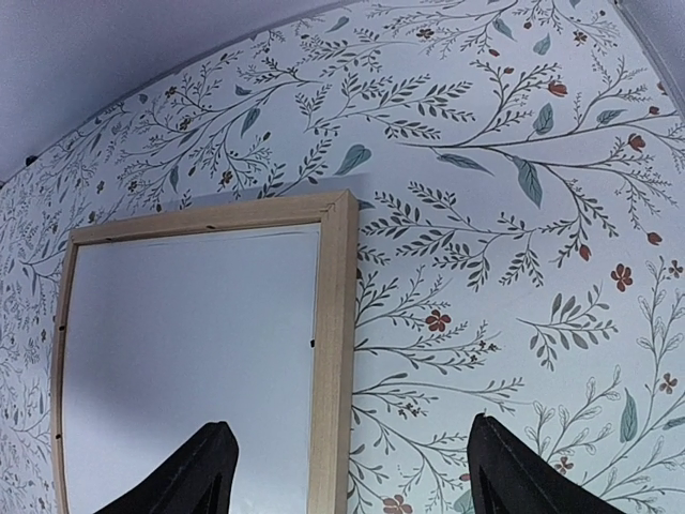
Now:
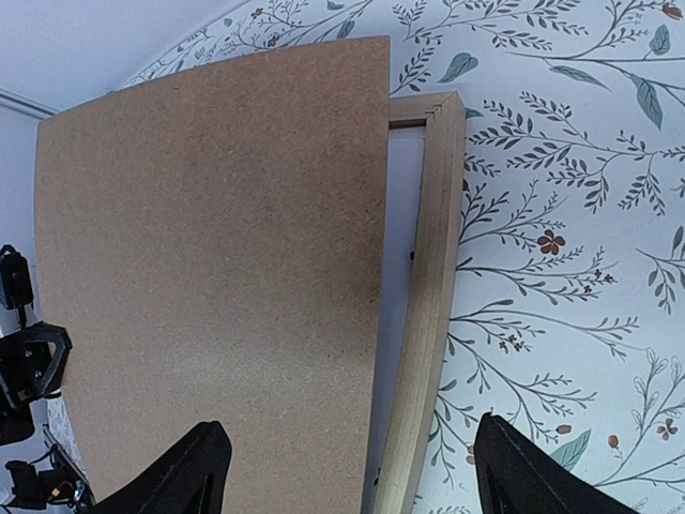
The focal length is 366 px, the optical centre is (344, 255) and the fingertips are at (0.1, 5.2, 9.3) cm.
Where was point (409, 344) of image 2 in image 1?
[317, 418]
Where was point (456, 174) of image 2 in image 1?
[349, 265]
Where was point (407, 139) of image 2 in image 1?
[305, 235]
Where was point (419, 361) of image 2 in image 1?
[327, 433]
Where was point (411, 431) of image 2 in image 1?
[329, 491]
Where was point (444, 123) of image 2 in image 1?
[337, 221]
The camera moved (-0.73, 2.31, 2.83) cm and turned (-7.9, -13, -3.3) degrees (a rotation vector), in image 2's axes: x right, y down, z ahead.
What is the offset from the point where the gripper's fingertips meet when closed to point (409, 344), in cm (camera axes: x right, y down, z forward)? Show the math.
Match in image 1: (317, 418)
Lens distortion: too large to triangulate
Depth: about 18.7 cm
Right of the camera: about 3.4 cm
Down from the camera: about 4.7 cm
Offset = (right, down, depth) - fingertips = (3.4, 4.7, 18.7) - (0.1, 5.2, 9.3) = (3.3, -0.5, 9.4) cm
Between the fingers? no
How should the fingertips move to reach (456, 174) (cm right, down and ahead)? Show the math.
Match in image 1: (349, 265)
Lens distortion: too large to triangulate
Depth: about 19.4 cm
Right of the camera: about 6.2 cm
Down from the camera: about -4.5 cm
Offset = (right, down, depth) - fingertips = (6.2, -4.5, 19.4) - (0.1, 5.2, 9.3) = (6.1, -9.7, 10.1) cm
Between the fingers? no
